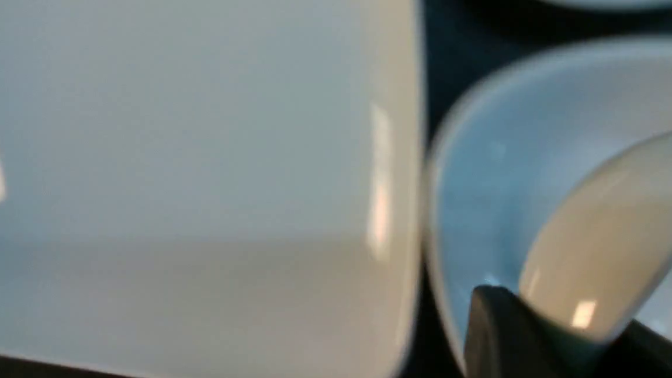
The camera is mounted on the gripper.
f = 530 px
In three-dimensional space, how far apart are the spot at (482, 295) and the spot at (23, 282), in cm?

22.4 cm

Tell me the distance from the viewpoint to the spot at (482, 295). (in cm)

It's about 10.6 cm away.

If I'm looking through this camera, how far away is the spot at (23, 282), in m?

Its depth is about 0.246 m.

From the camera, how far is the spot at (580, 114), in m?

Around 0.199 m.

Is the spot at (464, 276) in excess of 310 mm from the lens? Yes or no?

no

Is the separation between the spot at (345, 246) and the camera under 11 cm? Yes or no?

no

